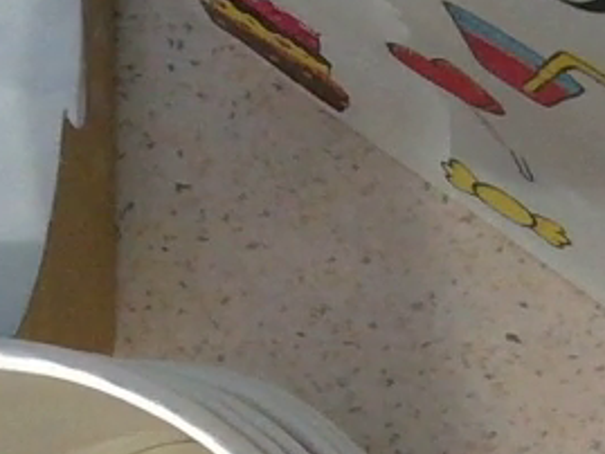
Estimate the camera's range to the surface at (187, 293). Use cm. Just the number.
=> 27.0
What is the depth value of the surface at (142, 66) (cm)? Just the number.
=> 29.0
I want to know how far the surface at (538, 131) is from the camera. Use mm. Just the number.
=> 163
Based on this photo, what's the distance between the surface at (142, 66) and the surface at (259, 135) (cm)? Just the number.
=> 4.5
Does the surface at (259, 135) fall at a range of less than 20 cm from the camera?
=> no
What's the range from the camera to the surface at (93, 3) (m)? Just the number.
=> 0.278
